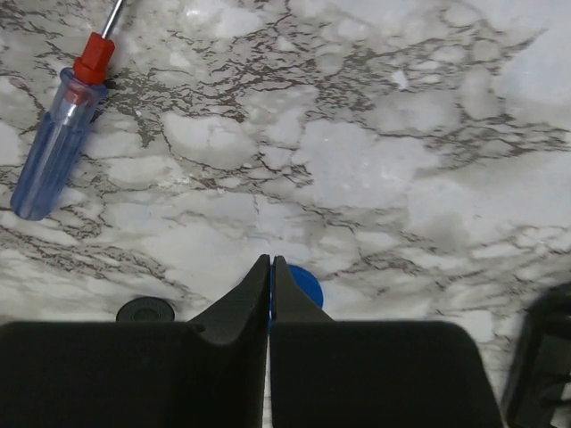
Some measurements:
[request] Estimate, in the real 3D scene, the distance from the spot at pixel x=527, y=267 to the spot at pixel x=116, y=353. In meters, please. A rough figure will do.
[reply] My estimate is 0.22 meters.
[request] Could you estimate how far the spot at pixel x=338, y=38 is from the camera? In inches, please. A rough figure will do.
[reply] Close to 5 inches.
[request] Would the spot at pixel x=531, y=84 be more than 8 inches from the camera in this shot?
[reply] No.
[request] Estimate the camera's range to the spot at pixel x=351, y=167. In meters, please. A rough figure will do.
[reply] Maybe 0.16 meters.
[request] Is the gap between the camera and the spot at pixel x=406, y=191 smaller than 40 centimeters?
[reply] Yes.
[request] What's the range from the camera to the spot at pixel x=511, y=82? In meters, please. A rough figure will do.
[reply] Estimated at 0.15 meters.
